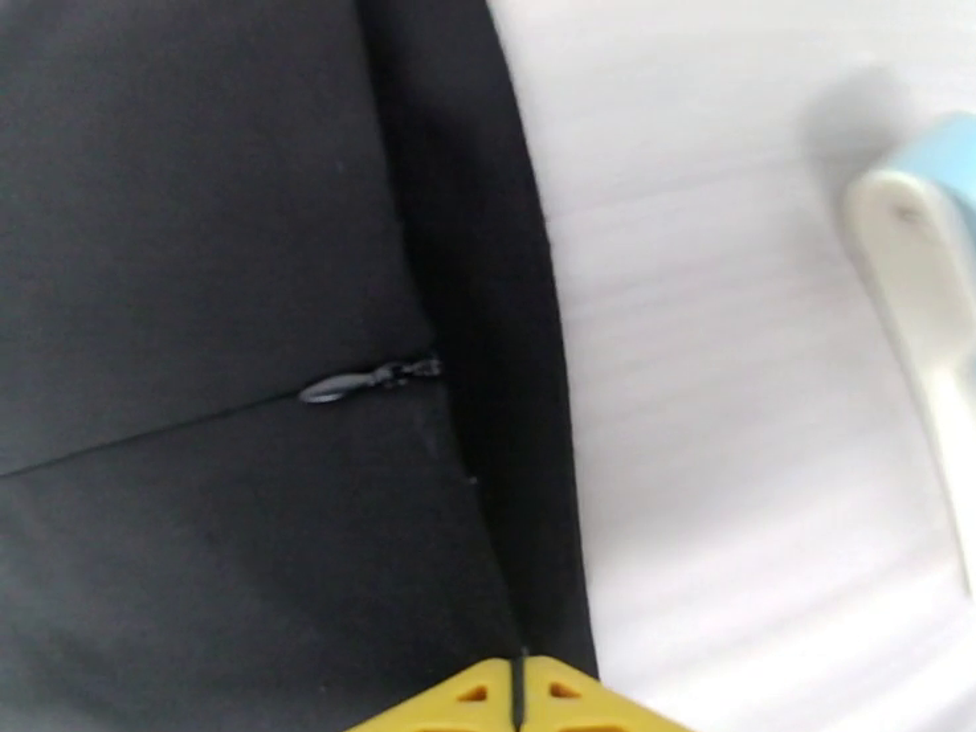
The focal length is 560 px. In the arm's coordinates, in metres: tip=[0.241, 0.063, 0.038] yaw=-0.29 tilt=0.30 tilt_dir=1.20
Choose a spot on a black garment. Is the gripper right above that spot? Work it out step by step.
Black garment: at (258, 199)
Going straight down, the gripper lands at: (532, 604)
Offset right in the image ≈ -0.055 m
Offset up in the image ≈ 0.090 m
Image right, in the arm's axes = (cos(yaw), sin(yaw)) = (cos(-0.29), sin(-0.29)) = (0.958, -0.286)
Image up, in the arm's axes = (-sin(yaw), cos(yaw)) = (0.286, 0.958)
Move = offset right × image right + offset up × image up = -0.055 × (0.958, -0.286) + 0.090 × (0.286, 0.958) = (-0.027, 0.102) m
Goal = tip + move = (0.241, 0.063) + (-0.027, 0.102) = (0.214, 0.165) m
Length of the move = √((-0.027)² + 0.102²) = 0.106 m
Lined up (within 0.02 m)? 0.106 ≥ 0.02, so no
